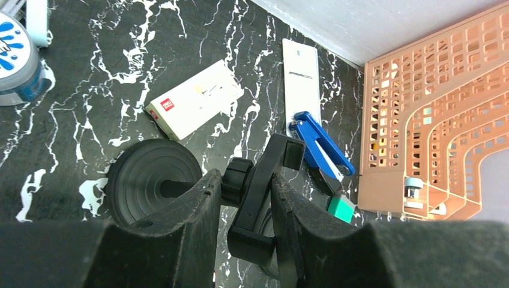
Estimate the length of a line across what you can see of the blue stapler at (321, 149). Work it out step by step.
True size ≈ 5.5 cm
Opposite edges: (306, 161), (332, 141)
Size in pixels = sqrt((332 - 306)^2 + (161 - 141)^2) = 33 px
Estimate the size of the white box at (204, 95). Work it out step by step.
True size ≈ 11.6 cm
Opposite edges: (158, 125), (233, 78)
Size in pixels = sqrt((233 - 158)^2 + (125 - 78)^2) = 89 px
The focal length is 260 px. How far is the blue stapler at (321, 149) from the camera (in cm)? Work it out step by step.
Distance from the camera = focal length * true size / size in pixels = 260 * 5.5 / 33 = 43.3 cm
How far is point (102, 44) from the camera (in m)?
0.302
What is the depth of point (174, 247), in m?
0.061
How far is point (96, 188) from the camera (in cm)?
28.1
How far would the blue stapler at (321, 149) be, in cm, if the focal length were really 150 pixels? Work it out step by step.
Distance from the camera = focal length * true size / size in pixels = 150 * 5.5 / 33 = 25.0 cm
